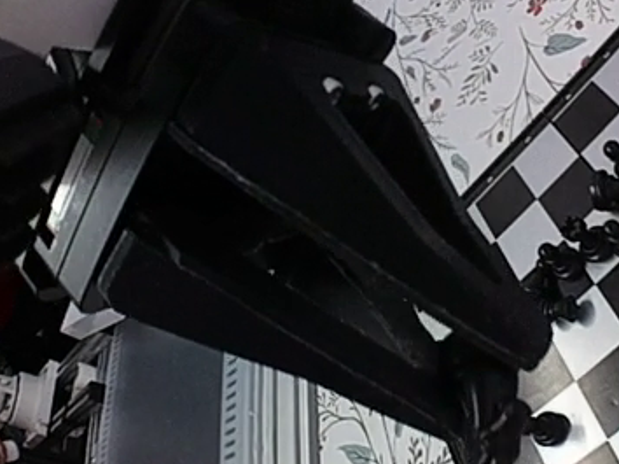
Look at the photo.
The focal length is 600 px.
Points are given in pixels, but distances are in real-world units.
Straight-line distance, the spot at (210,2) to the spot at (329,49): 0.027 m.
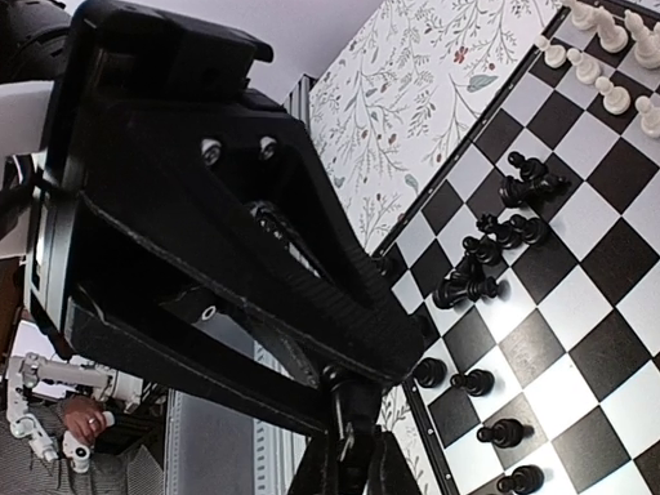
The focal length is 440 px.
Straight-line distance, the spot at (529,132) to the spot at (387,146): 0.184 m.
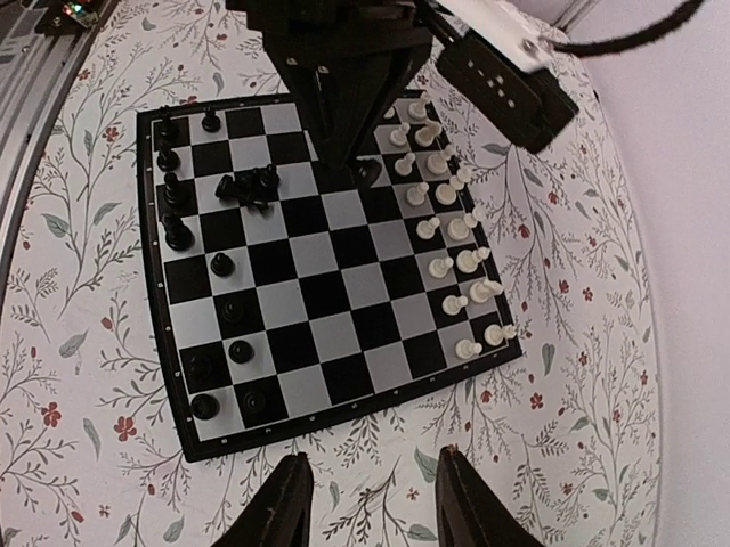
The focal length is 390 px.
Straight-line distance, the spot at (660,106) to the spot at (313,310): 0.564 m.
